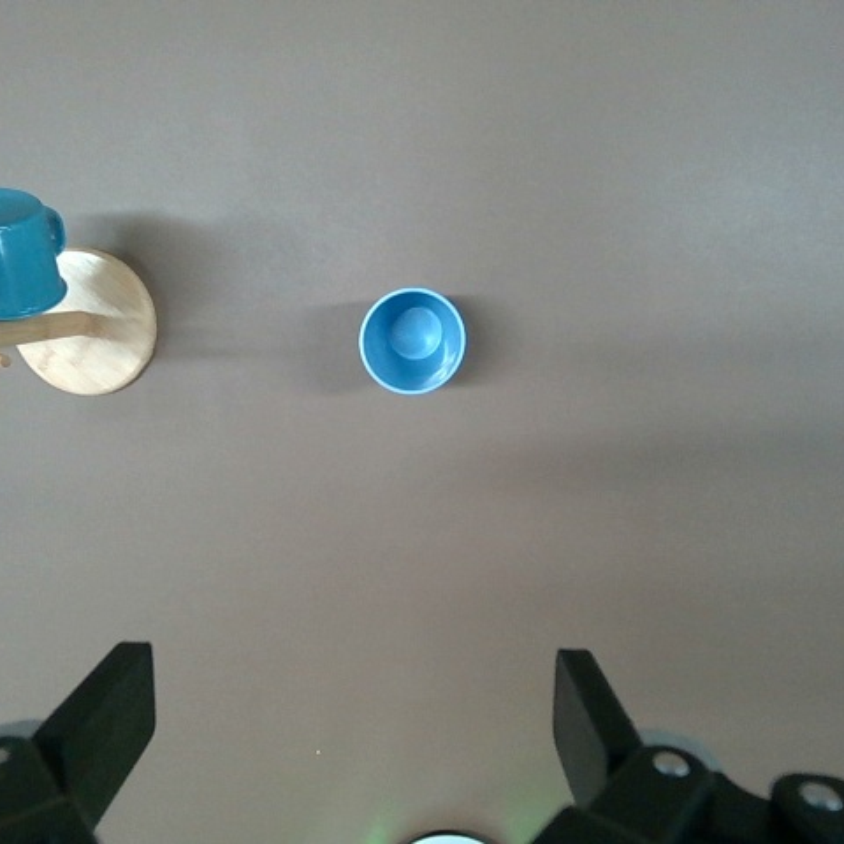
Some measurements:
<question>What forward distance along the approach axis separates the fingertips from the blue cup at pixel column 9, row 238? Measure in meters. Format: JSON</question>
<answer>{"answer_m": 0.307}</answer>
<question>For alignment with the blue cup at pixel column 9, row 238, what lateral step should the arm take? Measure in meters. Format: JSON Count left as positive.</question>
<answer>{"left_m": 0.253}</answer>
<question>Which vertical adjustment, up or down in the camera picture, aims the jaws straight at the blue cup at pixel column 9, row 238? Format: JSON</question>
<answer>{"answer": "up"}</answer>
